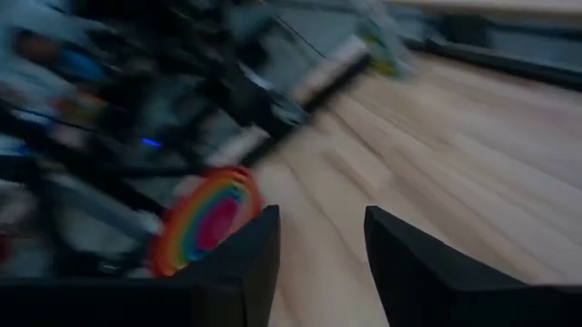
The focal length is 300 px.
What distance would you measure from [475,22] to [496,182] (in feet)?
1.295

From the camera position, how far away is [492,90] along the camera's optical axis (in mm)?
487

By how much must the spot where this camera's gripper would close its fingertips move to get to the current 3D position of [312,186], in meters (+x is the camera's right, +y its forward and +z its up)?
(0.029, 0.482, -0.025)

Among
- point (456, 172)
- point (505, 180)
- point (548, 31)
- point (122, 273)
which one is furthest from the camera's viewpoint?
point (122, 273)

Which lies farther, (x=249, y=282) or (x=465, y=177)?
(x=465, y=177)

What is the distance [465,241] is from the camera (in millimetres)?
369

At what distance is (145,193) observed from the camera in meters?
0.693

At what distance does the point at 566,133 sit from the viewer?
379 millimetres

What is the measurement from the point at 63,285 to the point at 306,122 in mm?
724

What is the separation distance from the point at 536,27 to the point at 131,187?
0.858m

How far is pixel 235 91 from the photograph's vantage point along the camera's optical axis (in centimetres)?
65.6

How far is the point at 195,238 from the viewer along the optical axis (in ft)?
1.951

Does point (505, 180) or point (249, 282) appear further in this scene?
point (505, 180)

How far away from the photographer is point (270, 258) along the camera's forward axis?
3.22 inches

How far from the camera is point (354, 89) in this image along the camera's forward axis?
72.1 cm

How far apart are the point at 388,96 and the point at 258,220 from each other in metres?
0.605

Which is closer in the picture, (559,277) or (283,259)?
(559,277)

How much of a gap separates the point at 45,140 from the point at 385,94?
70.6 cm

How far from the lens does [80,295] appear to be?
0.035 m

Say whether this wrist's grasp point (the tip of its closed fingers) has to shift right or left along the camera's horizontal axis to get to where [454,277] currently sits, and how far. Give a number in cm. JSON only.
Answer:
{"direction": "right", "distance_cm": 2.2}

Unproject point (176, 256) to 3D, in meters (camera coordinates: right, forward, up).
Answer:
(-0.219, 0.559, -0.174)

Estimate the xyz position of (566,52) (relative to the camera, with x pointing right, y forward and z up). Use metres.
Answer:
(0.416, 0.444, 0.171)

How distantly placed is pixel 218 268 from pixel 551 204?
0.423 meters

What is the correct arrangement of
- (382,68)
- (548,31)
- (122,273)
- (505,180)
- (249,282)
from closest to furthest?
(249,282)
(505,180)
(548,31)
(382,68)
(122,273)

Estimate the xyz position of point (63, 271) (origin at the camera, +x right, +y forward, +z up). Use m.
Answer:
(-0.569, 0.725, -0.263)

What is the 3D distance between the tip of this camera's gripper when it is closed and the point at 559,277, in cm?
33.7

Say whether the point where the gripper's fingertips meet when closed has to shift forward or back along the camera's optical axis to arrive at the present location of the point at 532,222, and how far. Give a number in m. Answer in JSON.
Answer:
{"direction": "forward", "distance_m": 0.231}
